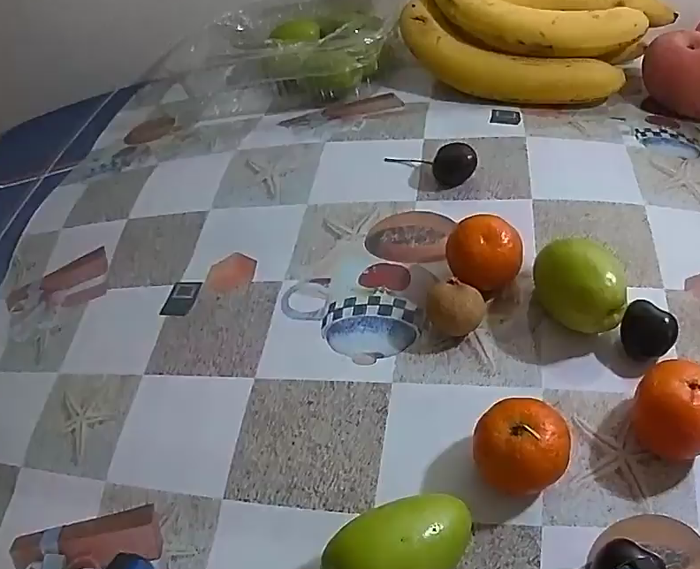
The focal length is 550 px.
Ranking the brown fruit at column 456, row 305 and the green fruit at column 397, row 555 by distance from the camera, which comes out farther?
brown fruit

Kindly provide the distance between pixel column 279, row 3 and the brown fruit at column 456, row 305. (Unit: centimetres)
39.3

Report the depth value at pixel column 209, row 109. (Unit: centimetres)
45.4

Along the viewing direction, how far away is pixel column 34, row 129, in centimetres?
57.0

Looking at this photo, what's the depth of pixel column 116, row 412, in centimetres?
25.4

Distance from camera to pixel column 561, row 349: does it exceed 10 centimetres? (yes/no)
yes

